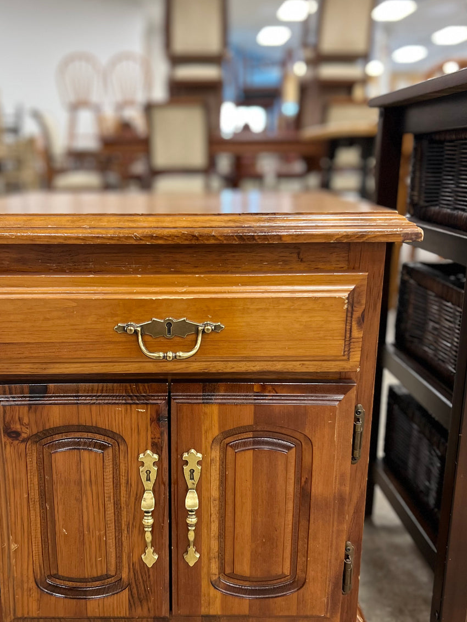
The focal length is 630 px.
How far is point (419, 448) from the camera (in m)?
1.162
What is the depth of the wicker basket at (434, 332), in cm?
109.1
